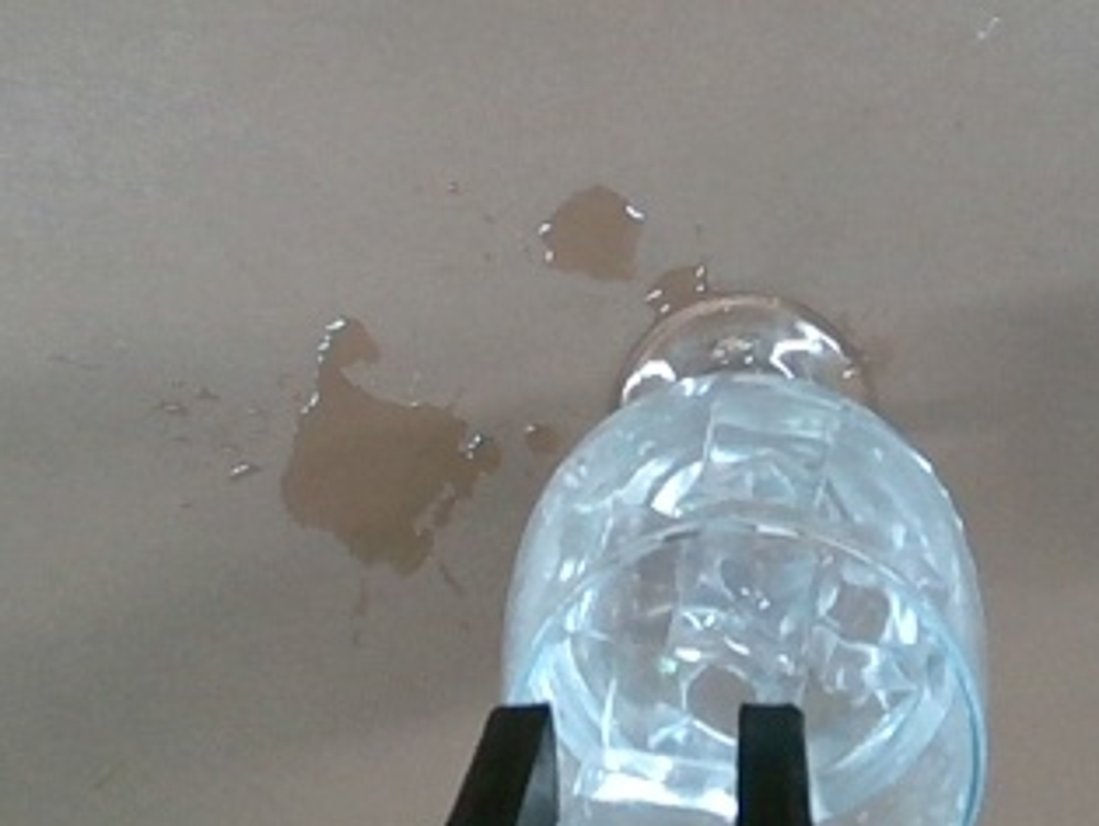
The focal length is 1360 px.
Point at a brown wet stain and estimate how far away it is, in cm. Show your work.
Location: (379, 474)
Opposite edges: (307, 406), (450, 512)
Apparent size = √((450 - 307)² + (512 - 406)²) = 178 px
True size ≈ 4.9 cm
Depth = focal length · true size / apparent size = 1360 · 4.9 / 178 = 37.4 cm
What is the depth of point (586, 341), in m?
0.369
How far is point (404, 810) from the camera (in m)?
0.387
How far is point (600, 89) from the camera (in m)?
0.360
